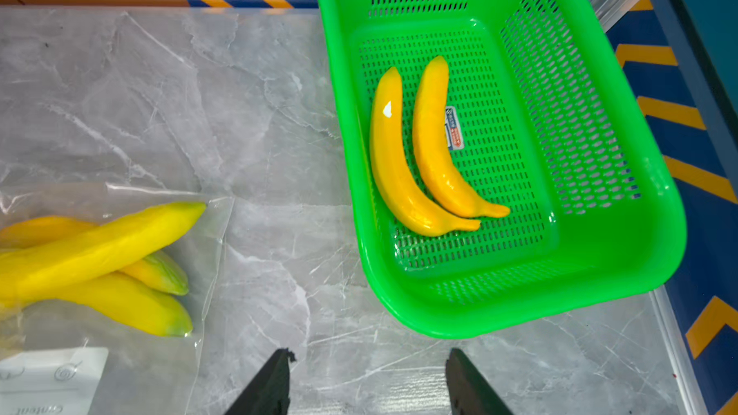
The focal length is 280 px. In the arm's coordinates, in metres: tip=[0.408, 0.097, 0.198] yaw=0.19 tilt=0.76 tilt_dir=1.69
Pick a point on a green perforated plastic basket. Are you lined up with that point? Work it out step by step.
Green perforated plastic basket: pixel (579, 302)
Spot straight below the gripper: (356, 320)
Gap right in the image ≈ 0.156 m
Gap up in the image ≈ 0.019 m
Image right, in the arm's axes = (cos(yaw), sin(yaw)) = (cos(0.19), sin(0.19)) = (0.982, 0.189)
Image up, in the arm's axes = (-sin(yaw), cos(yaw)) = (-0.189, 0.982)
Move = gap right · image right + gap up · image up = 0.156 · (0.982, 0.189) + 0.019 · (-0.189, 0.982) = (0.150, 0.048) m
New position = tip + move = (0.408, 0.097) + (0.150, 0.048) = (0.558, 0.145) m
Distance to move = √(0.150² + 0.048²) = 0.157 m
Lined up (within 0.02 m)? 0.157 ≥ 0.02, so no
